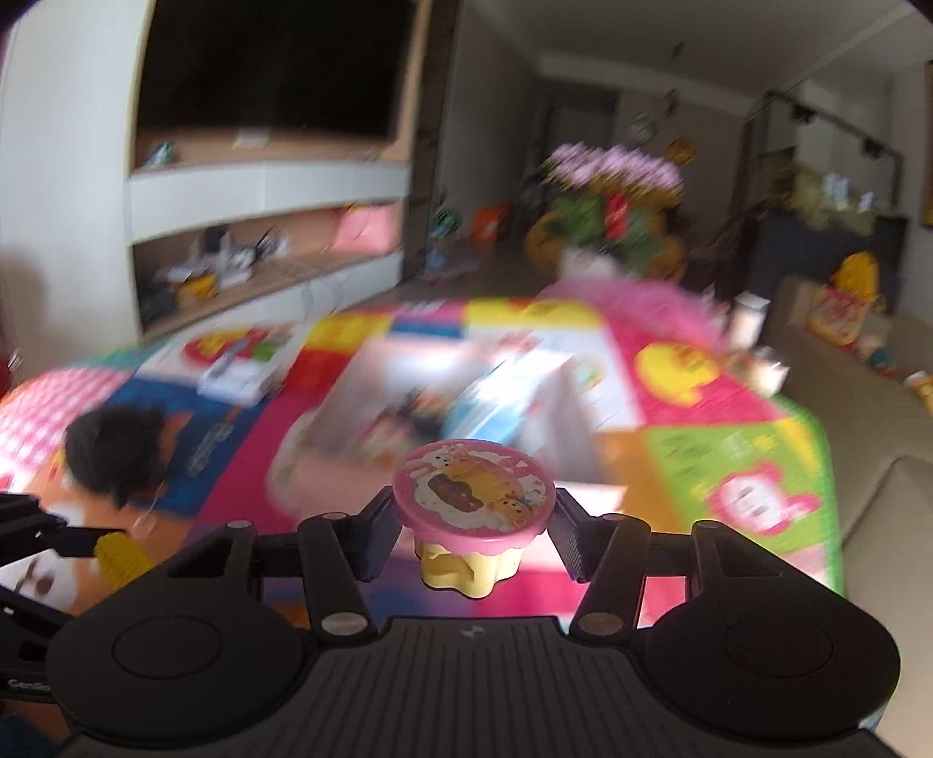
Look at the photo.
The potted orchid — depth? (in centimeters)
Approx. 114.8 cm.
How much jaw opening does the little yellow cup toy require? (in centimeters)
Approx. 3.9 cm.
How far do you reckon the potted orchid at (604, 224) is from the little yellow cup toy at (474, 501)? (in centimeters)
Approx. 121.4 cm.
